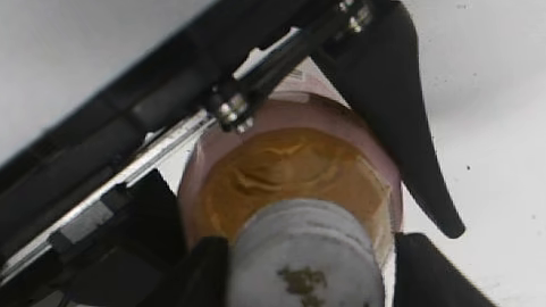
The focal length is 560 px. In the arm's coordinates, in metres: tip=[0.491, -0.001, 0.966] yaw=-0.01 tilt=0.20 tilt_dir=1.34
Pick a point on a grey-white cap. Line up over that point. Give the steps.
Grey-white cap: at (308, 301)
Where the gripper would land: (315, 278)
Offset right in the picture ≈ -0.003 m
Offset up in the picture ≈ 0.006 m, after correcting for the viewing angle (in raw pixels, the point is below the landing spot)
Picture right, in the arm's axes = (cos(yaw), sin(yaw)) = (cos(-0.01), sin(-0.01)) = (1.000, -0.010)
Picture up, in the arm's axes = (-sin(yaw), cos(yaw)) = (0.010, 1.000)
Move = offset right · picture right + offset up · picture up = -0.003 · (1.000, -0.010) + 0.006 · (0.010, 1.000) = (-0.003, 0.006) m
Target = tip + move = (0.491, -0.001) + (-0.003, 0.006) = (0.488, 0.005) m
Length of the move = √((-0.003)² + 0.006²) = 0.007 m
Lined up to begin with (within 0.02 m)? 0.007 < 0.02, so yes
